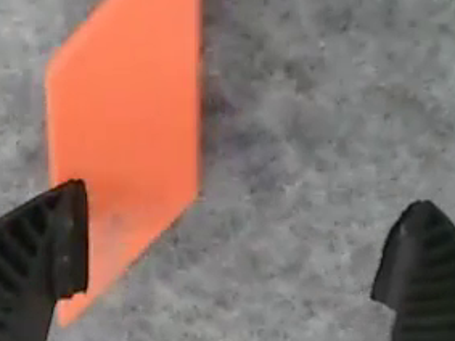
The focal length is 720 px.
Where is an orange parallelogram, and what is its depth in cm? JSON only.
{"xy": [124, 79], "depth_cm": 12.1}
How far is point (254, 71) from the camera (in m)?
0.130
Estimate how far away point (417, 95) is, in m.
0.131
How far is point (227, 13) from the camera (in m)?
0.127
